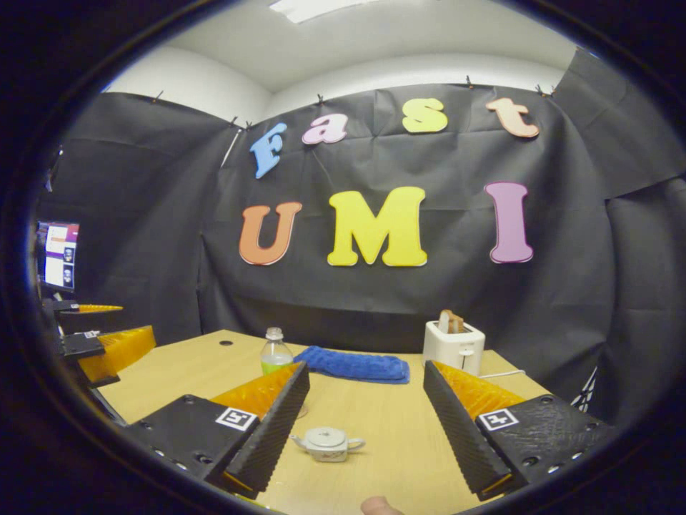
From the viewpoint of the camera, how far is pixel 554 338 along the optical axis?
18.01 inches

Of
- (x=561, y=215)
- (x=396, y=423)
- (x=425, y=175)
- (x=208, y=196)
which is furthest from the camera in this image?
(x=208, y=196)

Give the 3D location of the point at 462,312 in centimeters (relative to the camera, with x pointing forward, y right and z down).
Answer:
(65.1, 38.0, 20.0)

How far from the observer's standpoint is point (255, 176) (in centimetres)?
107.1

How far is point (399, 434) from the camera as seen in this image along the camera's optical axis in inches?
11.41

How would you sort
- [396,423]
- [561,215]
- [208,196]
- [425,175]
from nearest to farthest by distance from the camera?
[396,423] → [561,215] → [425,175] → [208,196]

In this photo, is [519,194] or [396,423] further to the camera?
[519,194]

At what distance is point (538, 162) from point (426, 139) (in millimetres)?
451

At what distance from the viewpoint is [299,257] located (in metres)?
0.869

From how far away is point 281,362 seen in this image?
0.359 m

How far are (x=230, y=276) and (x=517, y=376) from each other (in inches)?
45.19

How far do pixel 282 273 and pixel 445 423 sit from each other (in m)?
0.850

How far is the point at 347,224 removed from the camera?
82.7 centimetres

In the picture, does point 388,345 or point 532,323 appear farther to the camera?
point 388,345

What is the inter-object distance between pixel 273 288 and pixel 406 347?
0.558 m

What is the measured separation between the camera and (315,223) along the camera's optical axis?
34.46 inches

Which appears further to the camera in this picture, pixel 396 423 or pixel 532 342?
pixel 532 342

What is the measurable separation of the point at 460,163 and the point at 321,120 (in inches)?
29.48

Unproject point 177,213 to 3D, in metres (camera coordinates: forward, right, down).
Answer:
(0.918, -0.835, -0.249)

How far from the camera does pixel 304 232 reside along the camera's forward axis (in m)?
0.884

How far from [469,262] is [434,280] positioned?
0.428ft

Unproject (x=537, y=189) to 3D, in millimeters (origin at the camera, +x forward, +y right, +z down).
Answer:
(531, 634, -264)

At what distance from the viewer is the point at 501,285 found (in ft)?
1.954
